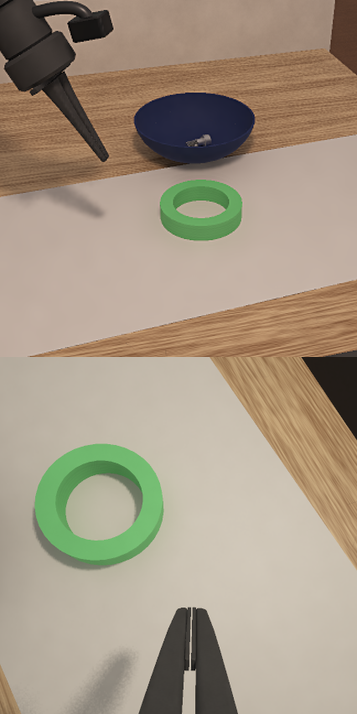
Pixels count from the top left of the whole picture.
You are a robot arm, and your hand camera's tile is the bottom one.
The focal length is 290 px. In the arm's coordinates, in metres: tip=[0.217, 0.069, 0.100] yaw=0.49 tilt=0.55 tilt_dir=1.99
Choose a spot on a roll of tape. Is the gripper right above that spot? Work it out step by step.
Roll of tape: at (81, 470)
Where the gripper would land: (185, 614)
Error right in the image ≈ -0.101 m
Error up in the image ≈ 0.129 m
Image right, in the arm's axes = (cos(yaw), sin(yaw)) = (cos(0.49), sin(0.49)) = (0.882, 0.471)
Image up, in the arm's axes = (-sin(yaw), cos(yaw)) = (-0.471, 0.882)
Move = error right · image right + error up · image up = -0.101 · (0.882, 0.471) + 0.129 · (-0.471, 0.882) = (-0.150, 0.066) m
Target = tip + move = (0.217, 0.069) + (-0.150, 0.066) = (0.067, 0.135) m
Length of the move = √((-0.150)² + 0.066²) = 0.164 m
Lined up (within 0.02 m)? 0.164 ≥ 0.02, so no
